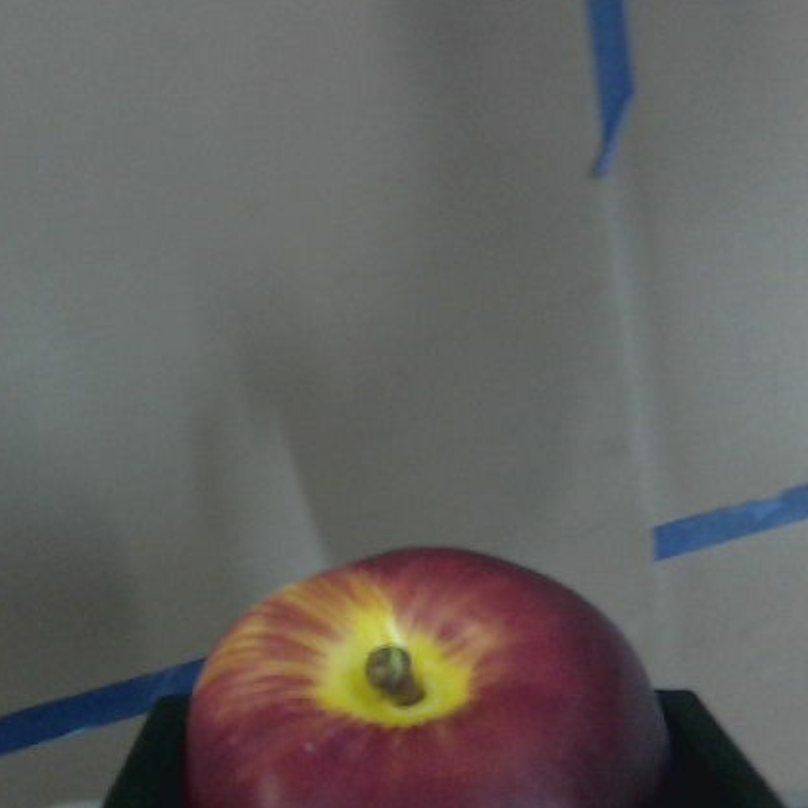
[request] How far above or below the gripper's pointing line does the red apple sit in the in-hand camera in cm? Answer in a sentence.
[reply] Moving 1.5 cm up aligns it.
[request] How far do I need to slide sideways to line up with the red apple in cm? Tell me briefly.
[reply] Best guess: 0.2 cm to the left.
